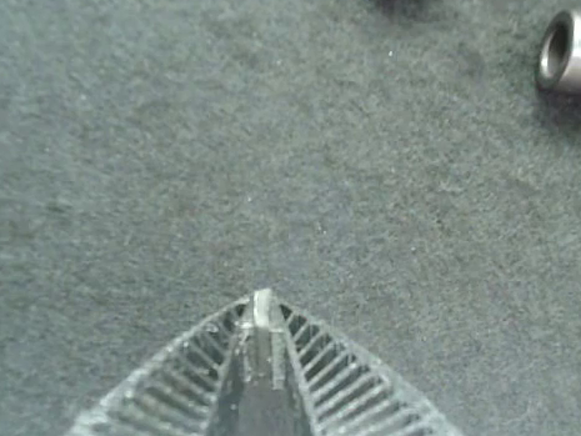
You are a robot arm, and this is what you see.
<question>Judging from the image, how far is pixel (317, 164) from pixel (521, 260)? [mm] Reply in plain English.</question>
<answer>Roughly 52 mm in a straight line.</answer>
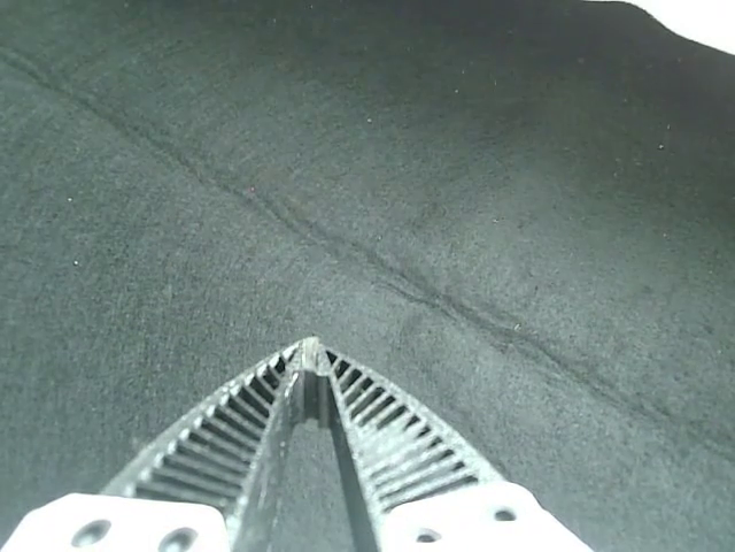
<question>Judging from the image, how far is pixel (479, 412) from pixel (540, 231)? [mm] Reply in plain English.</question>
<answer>Roughly 96 mm in a straight line.</answer>
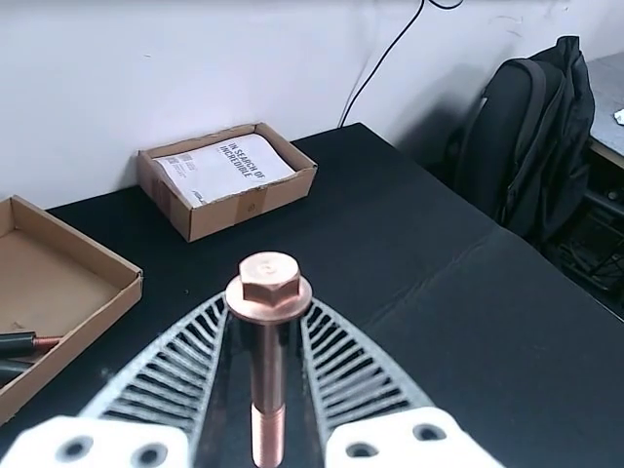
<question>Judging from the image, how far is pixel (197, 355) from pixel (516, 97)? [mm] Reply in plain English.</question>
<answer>Roughly 860 mm in a straight line.</answer>
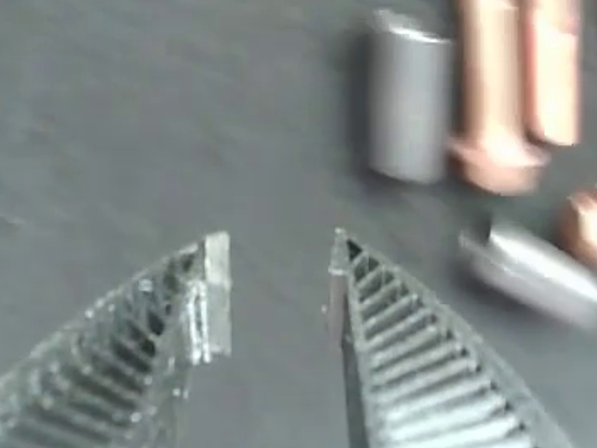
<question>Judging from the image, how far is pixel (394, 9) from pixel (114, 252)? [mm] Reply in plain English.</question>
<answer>Roughly 92 mm in a straight line.</answer>
